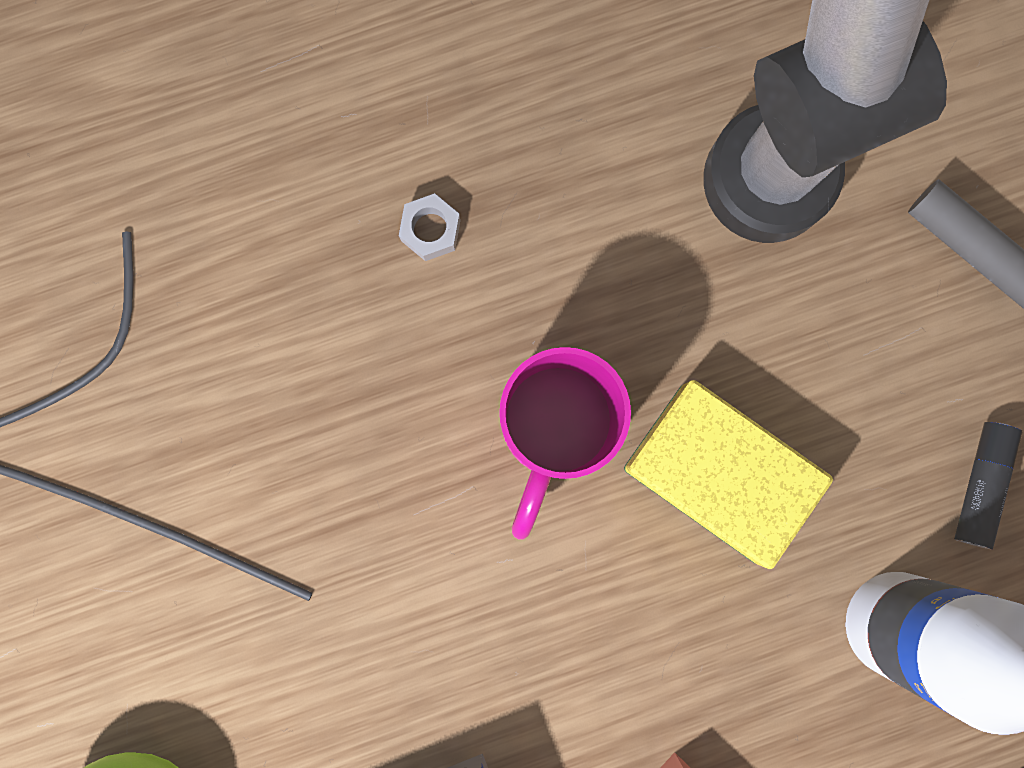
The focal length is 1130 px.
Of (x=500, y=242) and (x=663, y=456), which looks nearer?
(x=663, y=456)

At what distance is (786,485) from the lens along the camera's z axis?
0.617 meters

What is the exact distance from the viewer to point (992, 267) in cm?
64.2

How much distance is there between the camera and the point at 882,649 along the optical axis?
1.916 ft

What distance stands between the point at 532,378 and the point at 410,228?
11.1cm

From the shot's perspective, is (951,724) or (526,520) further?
(951,724)

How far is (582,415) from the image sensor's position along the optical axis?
65.2cm

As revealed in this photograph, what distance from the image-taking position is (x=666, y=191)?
666 millimetres

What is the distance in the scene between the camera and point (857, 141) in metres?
0.489

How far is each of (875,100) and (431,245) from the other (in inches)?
10.46

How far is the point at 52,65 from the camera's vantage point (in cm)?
67.1

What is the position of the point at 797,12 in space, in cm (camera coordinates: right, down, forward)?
(17.1, -22.2, 67.4)

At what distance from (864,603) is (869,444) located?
0.093 meters

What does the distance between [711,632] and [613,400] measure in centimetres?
15.1

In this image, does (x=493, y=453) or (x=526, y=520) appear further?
(x=493, y=453)

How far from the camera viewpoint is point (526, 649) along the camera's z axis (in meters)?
0.647

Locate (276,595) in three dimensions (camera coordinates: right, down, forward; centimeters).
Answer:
(-13.6, 12.2, 64.9)
